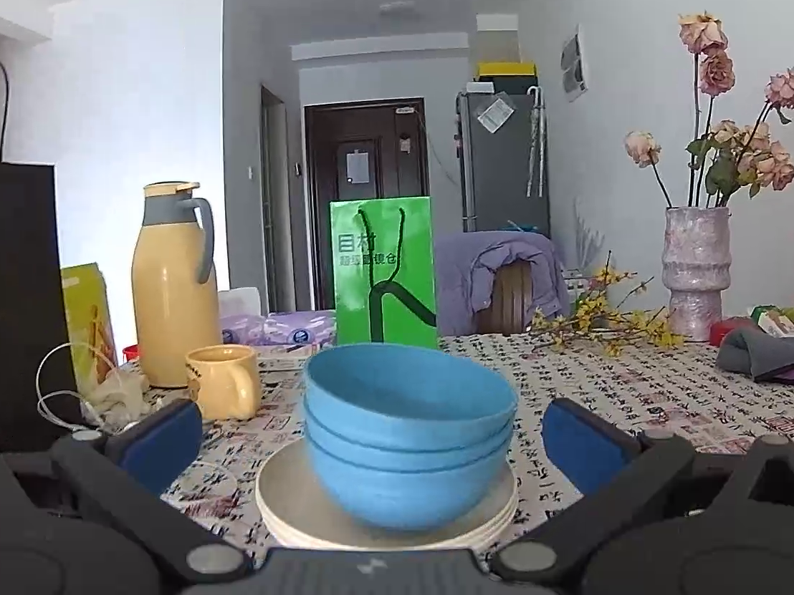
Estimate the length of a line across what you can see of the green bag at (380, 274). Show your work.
True size ≈ 16.4 cm
Endpoints: (333, 277), (433, 271)
Size in pixels = √((433 − 333)² + (277 − 271)²) = 100 px
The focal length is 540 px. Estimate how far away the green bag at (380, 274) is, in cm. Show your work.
Depth = focal length × true size ÷ size in pixels = 540 × 16.4 ÷ 100 = 88.6 cm
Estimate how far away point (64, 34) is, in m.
2.942
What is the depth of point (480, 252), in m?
1.530
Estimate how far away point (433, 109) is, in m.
4.898
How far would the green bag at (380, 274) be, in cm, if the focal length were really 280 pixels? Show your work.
Depth = focal length × true size ÷ size in pixels = 280 × 16.4 ÷ 100 = 45.9 cm
